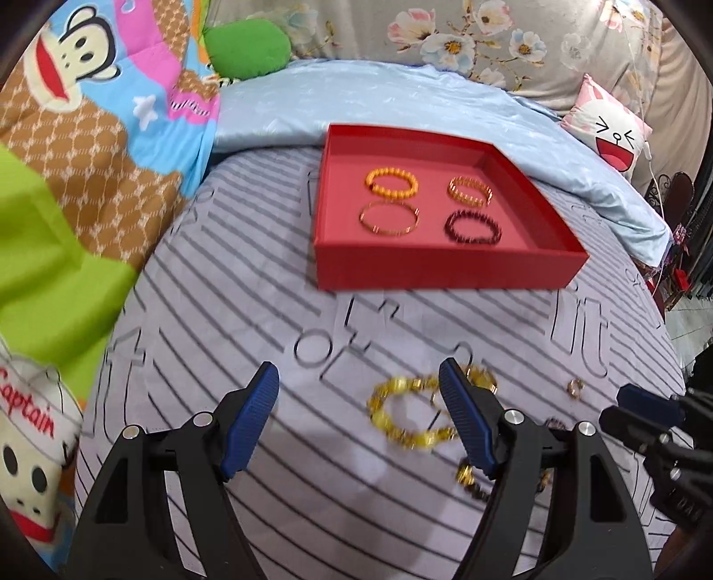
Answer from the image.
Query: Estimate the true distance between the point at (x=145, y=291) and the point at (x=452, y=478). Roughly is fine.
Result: about 27 centimetres
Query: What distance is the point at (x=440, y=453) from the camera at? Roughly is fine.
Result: about 14 centimetres
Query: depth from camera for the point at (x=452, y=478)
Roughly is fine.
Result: about 13 centimetres
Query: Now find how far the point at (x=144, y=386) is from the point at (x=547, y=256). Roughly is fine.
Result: about 32 centimetres
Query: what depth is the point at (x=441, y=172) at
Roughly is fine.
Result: about 34 centimetres
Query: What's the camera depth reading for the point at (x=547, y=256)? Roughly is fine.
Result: about 18 centimetres
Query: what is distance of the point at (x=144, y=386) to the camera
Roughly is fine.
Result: about 14 centimetres
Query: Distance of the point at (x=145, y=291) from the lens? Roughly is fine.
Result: about 19 centimetres
